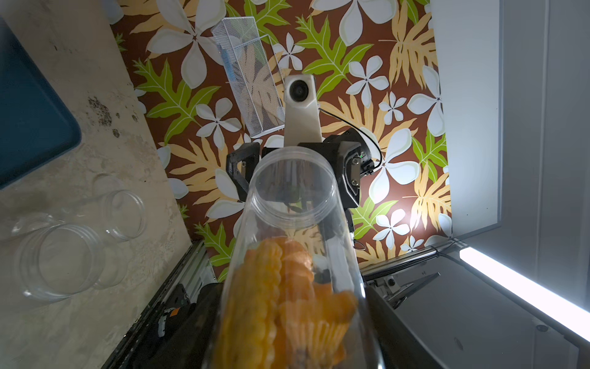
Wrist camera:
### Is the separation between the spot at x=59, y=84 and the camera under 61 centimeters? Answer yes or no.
Yes.

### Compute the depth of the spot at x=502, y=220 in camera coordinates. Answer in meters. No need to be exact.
I'd say 0.90 meters.

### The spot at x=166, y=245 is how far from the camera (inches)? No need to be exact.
Estimated at 21 inches.

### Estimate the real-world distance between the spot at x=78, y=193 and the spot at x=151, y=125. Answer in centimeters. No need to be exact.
They're about 38 centimeters apart.

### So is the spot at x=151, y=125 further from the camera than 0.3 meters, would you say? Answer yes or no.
Yes.

